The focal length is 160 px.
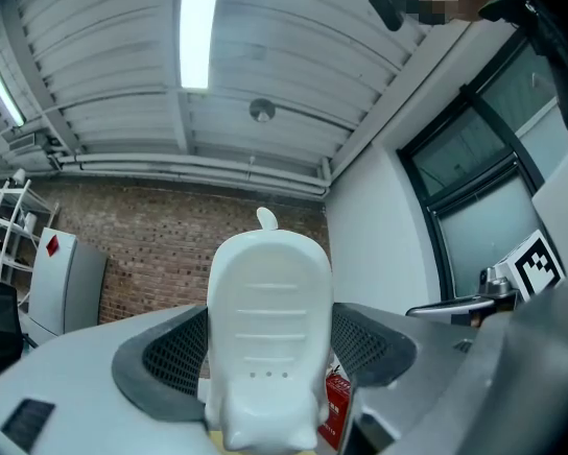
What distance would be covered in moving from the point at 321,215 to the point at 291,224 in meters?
0.48

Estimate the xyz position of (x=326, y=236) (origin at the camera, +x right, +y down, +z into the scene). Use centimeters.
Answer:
(55.1, 11.5, 202.9)

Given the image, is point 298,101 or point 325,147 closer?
point 298,101

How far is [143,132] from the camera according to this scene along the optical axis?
122.2 centimetres

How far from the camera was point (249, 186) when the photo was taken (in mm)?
1805

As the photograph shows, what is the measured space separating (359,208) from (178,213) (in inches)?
75.77

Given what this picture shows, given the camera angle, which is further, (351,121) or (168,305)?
(351,121)

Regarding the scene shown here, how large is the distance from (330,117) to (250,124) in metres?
0.81

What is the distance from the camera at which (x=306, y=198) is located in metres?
2.11

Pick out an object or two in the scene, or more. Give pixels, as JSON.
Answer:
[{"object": "red crate", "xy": [335, 424]}]

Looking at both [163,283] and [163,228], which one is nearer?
[163,283]

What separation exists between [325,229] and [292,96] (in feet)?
5.09

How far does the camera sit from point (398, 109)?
1016 mm

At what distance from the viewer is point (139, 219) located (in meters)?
1.30

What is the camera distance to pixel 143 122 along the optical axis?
3.681 ft

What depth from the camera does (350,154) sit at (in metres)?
1.58

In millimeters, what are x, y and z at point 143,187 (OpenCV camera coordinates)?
(-1649, -486, 1426)

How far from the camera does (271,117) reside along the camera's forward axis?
100.2 cm
